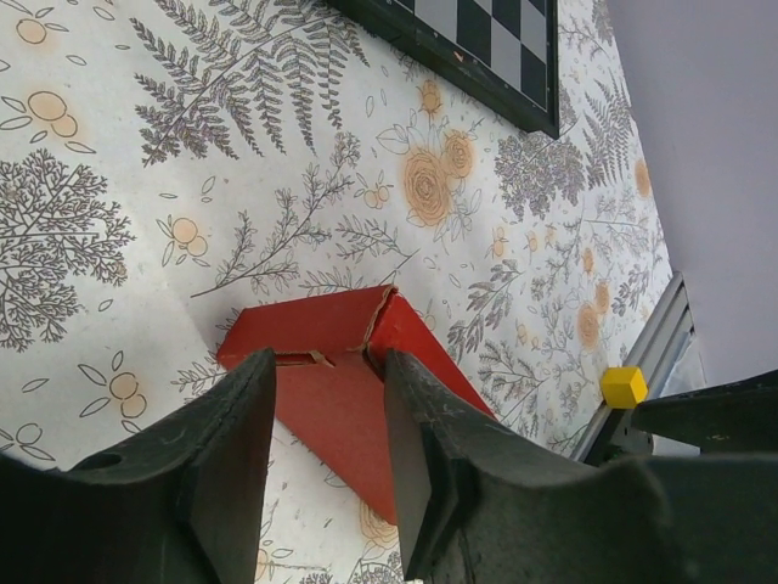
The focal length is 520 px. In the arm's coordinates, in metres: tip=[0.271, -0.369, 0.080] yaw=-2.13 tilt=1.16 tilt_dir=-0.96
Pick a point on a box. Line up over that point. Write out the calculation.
Box: at (330, 333)
Spot straight below the gripper: (330, 363)
Offset right in the picture ≈ 0.006 m
Offset up in the picture ≈ 0.009 m
Picture right, in the arm's axes = (cos(yaw), sin(yaw)) = (cos(-2.13), sin(-2.13)) = (-0.531, -0.848)
Picture up, in the arm's axes = (-sin(yaw), cos(yaw)) = (0.848, -0.531)
Move = offset right * picture right + offset up * picture up = 0.006 * (-0.531, -0.848) + 0.009 * (0.848, -0.531) = (0.004, -0.010) m
New position = tip + move = (0.271, -0.369) + (0.004, -0.010) = (0.275, -0.379) m
Length of the move = sqrt(0.004^2 + (-0.010)^2) = 0.011 m
Lined up already (within 0.02 m)? 0.011 < 0.02, so yes
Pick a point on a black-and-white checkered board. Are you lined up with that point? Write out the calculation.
Black-and-white checkered board: at (484, 41)
Spot straight below the gripper: (330, 363)
Offset right in the picture ≈ 0.161 m
Offset up in the picture ≈ 0.192 m
Picture right, in the arm's axes = (cos(yaw), sin(yaw)) = (cos(-2.13), sin(-2.13)) = (-0.531, -0.848)
Picture up, in the arm's axes = (-sin(yaw), cos(yaw)) = (0.848, -0.531)
Move = offset right * picture right + offset up * picture up = 0.161 * (-0.531, -0.848) + 0.192 * (0.848, -0.531) = (0.077, -0.238) m
New position = tip + move = (0.271, -0.369) + (0.077, -0.238) = (0.348, -0.607) m
Length of the move = sqrt(0.077^2 + (-0.238)^2) = 0.250 m
Lined up (within 0.02 m)? 0.250 >= 0.02, so no
